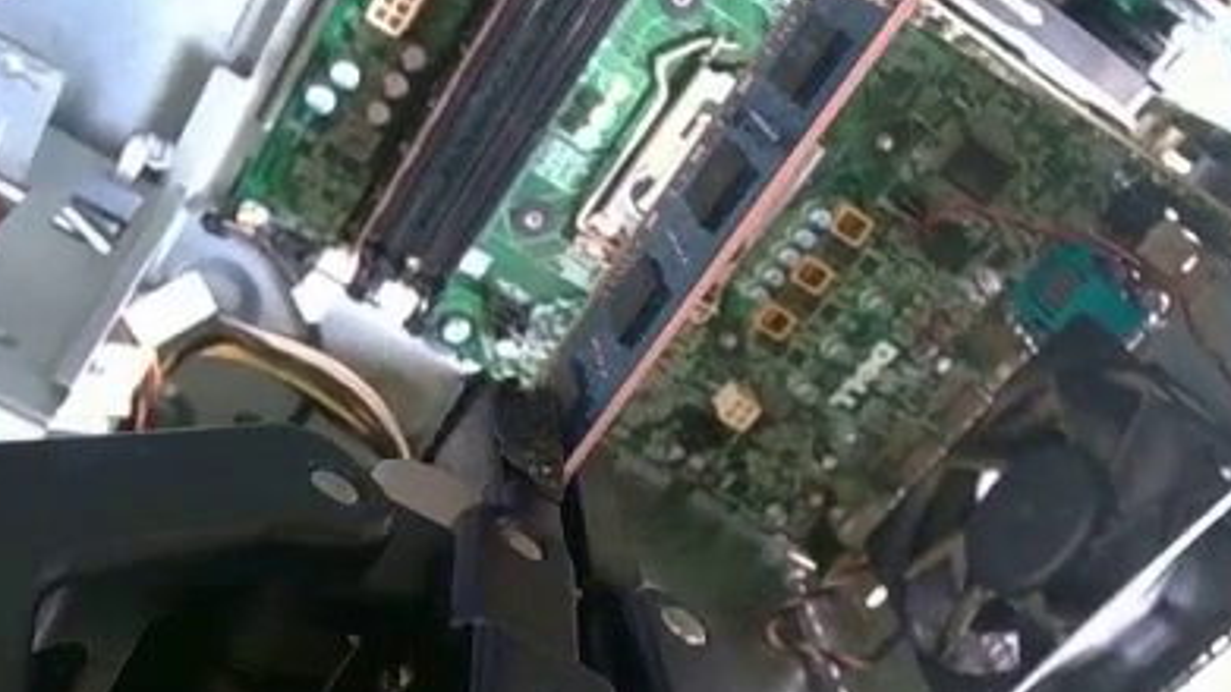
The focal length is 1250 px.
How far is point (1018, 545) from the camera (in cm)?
32.6
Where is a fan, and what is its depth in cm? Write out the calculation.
Pixel: (1084, 548)
Edges: (930, 683), (1210, 421)
Size in pixels = √((1210 - 930)² + (683 - 421)²) = 383 px
Real size ≈ 9.3 cm
Depth = focal length · real size / size in pixels = 1250 · 9.3 / 383 = 30.4 cm
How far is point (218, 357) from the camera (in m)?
0.401
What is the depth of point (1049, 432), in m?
0.335
